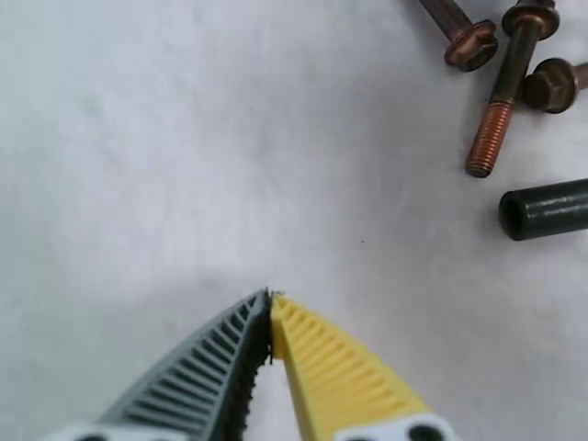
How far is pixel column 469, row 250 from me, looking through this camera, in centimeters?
15.1 cm
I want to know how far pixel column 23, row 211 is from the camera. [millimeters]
163 mm
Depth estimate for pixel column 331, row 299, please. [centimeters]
14.9 cm
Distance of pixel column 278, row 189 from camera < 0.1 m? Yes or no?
no
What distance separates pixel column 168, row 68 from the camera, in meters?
0.174 m
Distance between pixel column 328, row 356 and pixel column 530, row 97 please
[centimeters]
12.7 cm
